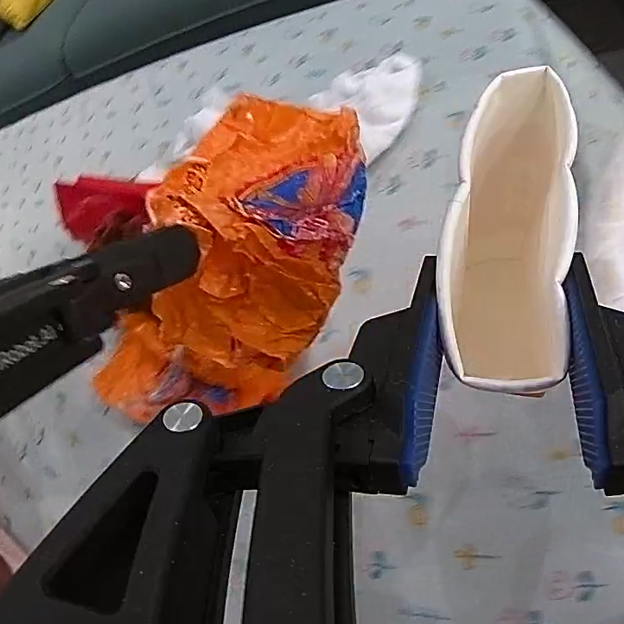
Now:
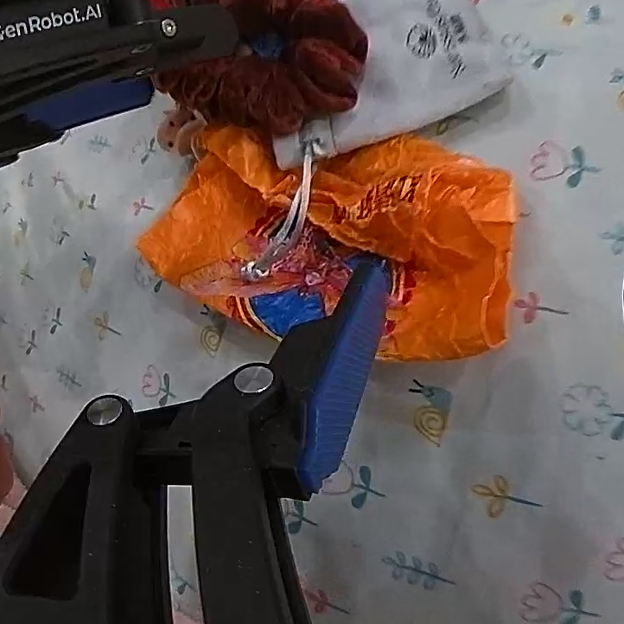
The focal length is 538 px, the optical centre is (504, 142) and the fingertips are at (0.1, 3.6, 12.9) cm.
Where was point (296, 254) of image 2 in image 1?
[179, 386]
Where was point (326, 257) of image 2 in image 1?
[194, 387]
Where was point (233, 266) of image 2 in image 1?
[146, 395]
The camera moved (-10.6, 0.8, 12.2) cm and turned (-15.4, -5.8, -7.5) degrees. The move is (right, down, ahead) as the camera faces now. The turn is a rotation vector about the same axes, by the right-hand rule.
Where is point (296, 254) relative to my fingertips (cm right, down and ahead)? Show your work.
Match in image 1: (179, 386)
Lens distortion: too large to triangulate
Estimated depth ≈ 17.9 cm
Right of the camera ≈ -7.4 cm
Down from the camera ≈ 4.0 cm
From the fingertips = (right, down, depth) − fingertips = (-7.4, 4.0, 17.9) − (0.1, 3.6, 12.9) = (-7.5, 0.4, 5.0) cm
Between the fingers? no
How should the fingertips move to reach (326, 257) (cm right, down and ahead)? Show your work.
Match in image 1: (194, 387)
Lens distortion: too large to triangulate
Estimated depth ≈ 17.8 cm
Right of the camera ≈ -6.3 cm
Down from the camera ≈ 4.0 cm
From the fingertips = (right, down, depth) − fingertips = (-6.3, 4.0, 17.8) − (0.1, 3.6, 12.9) = (-6.4, 0.4, 4.9) cm
Between the fingers? no
